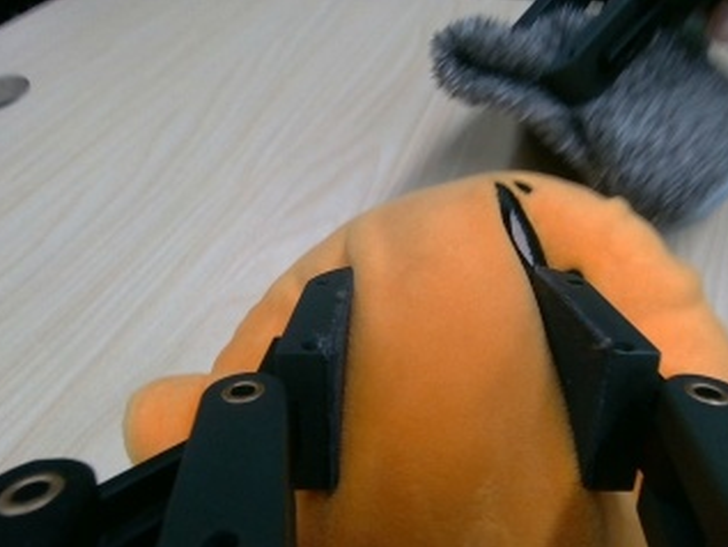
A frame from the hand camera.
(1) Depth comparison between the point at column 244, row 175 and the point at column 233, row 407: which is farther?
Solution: point at column 244, row 175
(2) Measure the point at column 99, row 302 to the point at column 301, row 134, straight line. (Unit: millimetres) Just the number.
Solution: 140
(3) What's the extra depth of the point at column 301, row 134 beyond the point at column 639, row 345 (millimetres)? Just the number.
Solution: 224
